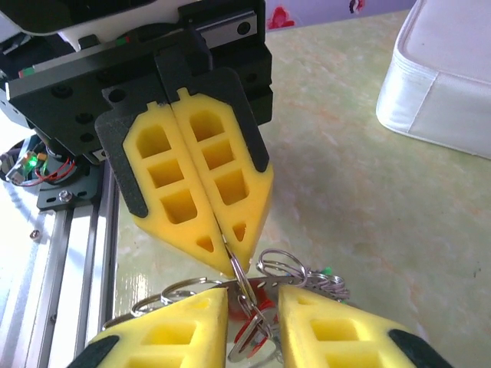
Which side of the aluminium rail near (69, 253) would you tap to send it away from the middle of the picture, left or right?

Right

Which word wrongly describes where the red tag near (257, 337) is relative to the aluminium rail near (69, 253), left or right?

Left

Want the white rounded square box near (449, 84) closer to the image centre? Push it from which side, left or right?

Right

